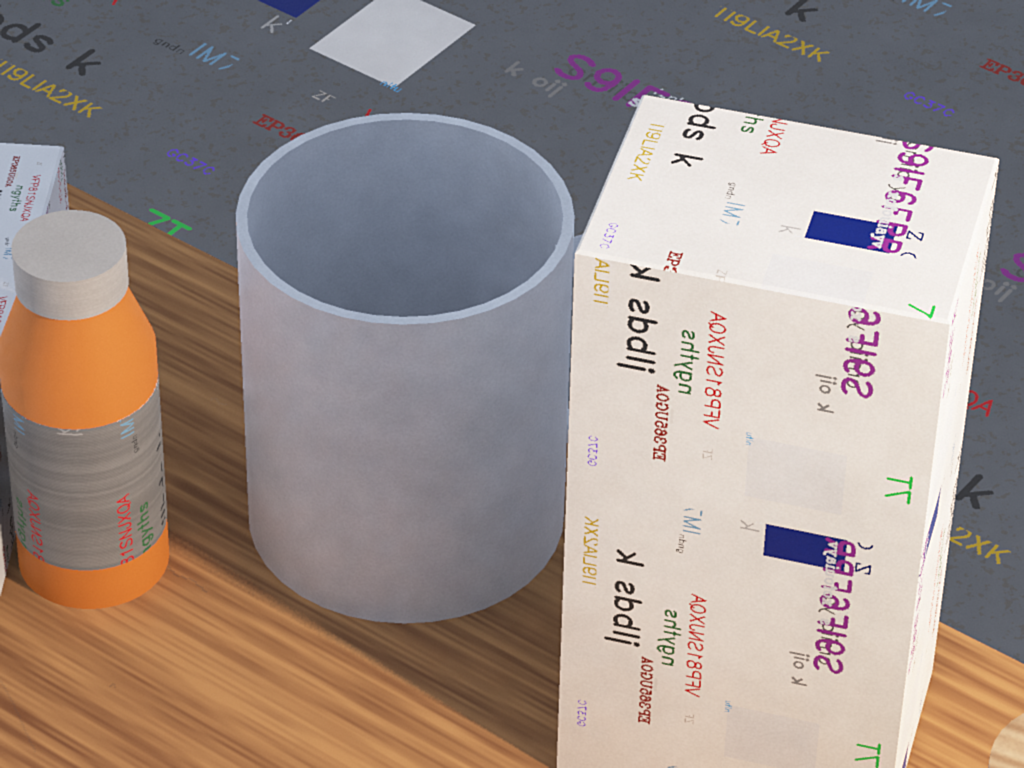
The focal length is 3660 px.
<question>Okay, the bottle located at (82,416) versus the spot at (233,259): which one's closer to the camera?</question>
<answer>Pretty sure it's the bottle located at (82,416).</answer>
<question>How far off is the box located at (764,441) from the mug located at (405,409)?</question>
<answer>About 12.3 cm apart.</answer>
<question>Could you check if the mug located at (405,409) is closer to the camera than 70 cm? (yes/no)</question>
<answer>No.</answer>
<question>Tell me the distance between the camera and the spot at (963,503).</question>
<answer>It's 204.1 cm away.</answer>
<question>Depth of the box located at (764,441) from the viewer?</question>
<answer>Maybe 88.1 cm.</answer>
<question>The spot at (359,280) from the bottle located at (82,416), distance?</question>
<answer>10.9 cm or so.</answer>
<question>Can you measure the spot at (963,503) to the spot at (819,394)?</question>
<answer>Close to 119.0 cm.</answer>
